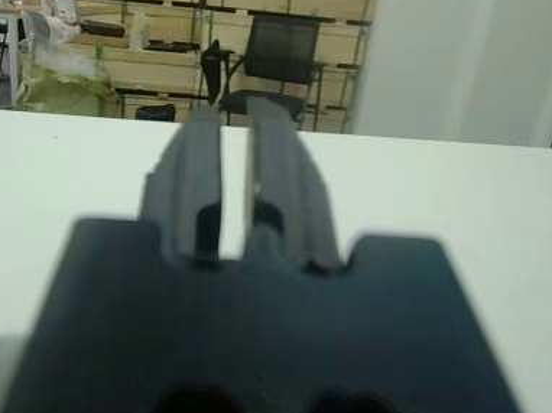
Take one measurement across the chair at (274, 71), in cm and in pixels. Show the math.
Physical size ~ 50.8 cm
Edges: (228, 67), (313, 75)
Size in the image = sqrt((313 - 228)**2 + (75 - 67)**2) = 85 px
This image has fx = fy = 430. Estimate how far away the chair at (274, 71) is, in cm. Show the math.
Depth = focal length * physical size / size in the image = 430 * 50.8 / 85 = 257.0 cm
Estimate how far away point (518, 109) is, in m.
2.577
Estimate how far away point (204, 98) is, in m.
2.718
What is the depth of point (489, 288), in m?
0.311
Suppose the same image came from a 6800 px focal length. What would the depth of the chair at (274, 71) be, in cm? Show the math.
Depth = focal length * physical size / size in the image = 6800 * 50.8 / 85 = 4064.0 cm
